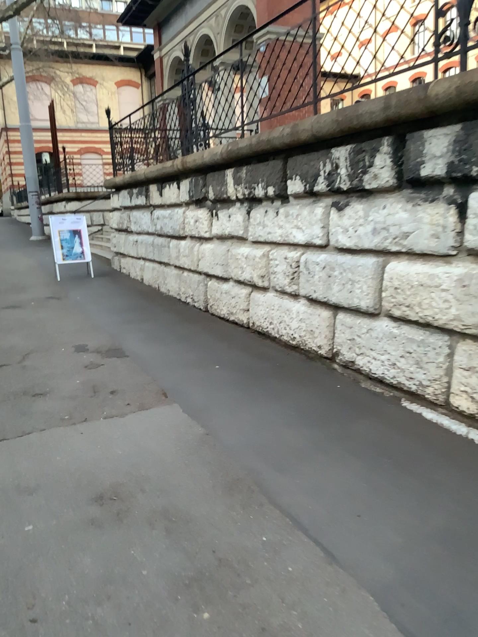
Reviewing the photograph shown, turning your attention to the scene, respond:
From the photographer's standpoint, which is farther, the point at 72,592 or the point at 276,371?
the point at 276,371

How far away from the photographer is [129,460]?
2980 millimetres

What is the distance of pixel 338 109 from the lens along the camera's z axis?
13.0 ft

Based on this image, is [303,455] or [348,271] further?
[348,271]

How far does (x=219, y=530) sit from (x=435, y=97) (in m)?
2.63

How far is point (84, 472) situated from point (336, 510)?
1.33 metres

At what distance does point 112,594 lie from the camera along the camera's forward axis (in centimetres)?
198

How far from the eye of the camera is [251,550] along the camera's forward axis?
2.21 meters

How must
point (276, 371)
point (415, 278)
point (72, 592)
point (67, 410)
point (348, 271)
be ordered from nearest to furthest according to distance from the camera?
point (72, 592)
point (415, 278)
point (67, 410)
point (348, 271)
point (276, 371)

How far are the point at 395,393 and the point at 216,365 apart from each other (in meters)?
1.54

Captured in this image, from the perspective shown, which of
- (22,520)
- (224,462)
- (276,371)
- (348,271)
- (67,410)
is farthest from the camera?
(276,371)

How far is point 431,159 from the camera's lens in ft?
10.8

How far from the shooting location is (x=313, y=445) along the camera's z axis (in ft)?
10.2

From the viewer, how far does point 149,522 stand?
7.91 ft

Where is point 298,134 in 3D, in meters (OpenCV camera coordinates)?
(0.51, -1.49, 4.49)

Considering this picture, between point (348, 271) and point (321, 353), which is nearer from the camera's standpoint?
point (348, 271)

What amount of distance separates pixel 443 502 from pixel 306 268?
8.20 ft

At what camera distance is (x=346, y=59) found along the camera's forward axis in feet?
13.3

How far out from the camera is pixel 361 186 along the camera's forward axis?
13.0ft

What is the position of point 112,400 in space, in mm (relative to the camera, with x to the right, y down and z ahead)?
(-915, 648, 3877)

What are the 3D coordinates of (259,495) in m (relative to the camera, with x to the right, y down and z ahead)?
(0.10, 0.90, 2.60)

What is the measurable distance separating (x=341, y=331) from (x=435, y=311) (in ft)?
3.36

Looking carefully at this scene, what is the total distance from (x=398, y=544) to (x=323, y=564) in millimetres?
340
